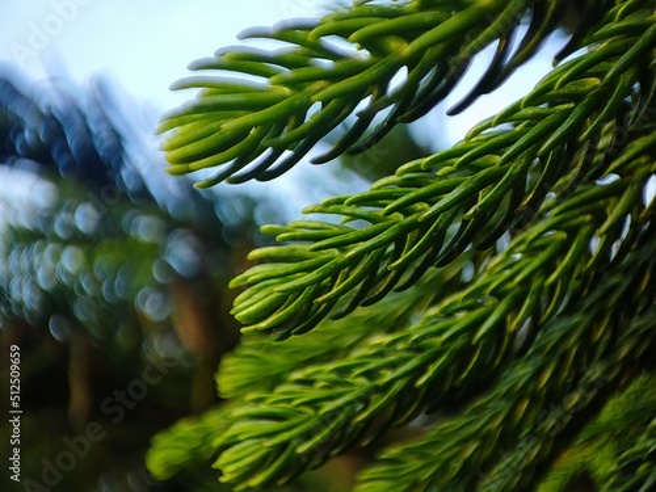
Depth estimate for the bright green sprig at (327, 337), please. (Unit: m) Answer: Roughly 0.258m
